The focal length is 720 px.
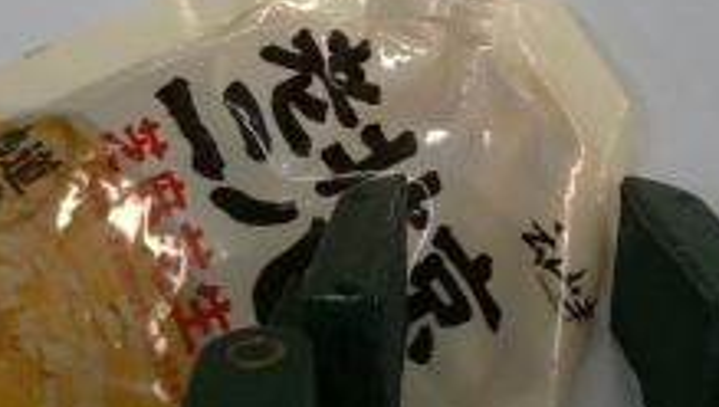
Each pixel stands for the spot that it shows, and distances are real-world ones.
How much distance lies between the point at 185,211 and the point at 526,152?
5.2 cm

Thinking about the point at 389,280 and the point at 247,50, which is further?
the point at 247,50

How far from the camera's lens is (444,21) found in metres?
0.12

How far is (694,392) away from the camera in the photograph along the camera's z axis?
0.07m

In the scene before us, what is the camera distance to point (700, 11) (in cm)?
12.0

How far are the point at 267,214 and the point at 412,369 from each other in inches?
1.24

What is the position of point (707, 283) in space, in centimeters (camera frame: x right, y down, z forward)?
(3.4, 0.8, 6.6)

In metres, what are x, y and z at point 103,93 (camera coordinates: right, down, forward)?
(-0.041, -0.018, 0.121)

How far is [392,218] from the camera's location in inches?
3.33

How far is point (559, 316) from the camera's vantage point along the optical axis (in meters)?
0.10

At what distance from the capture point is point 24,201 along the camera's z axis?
109 mm

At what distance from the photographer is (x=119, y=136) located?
0.11 metres

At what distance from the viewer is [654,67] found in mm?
118

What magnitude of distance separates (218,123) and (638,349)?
0.07 metres

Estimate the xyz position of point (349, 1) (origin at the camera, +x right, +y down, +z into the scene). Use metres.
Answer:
(-0.001, -0.034, 0.121)

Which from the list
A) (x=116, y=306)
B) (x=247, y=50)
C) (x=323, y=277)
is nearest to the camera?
(x=323, y=277)

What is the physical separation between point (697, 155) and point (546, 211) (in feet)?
0.10

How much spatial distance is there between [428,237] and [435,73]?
0.03m

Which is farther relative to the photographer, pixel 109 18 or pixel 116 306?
pixel 109 18

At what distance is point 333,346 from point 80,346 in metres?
0.05

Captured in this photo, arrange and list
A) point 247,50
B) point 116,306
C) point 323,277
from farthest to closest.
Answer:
point 247,50 → point 116,306 → point 323,277

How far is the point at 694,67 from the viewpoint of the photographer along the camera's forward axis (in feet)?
0.39
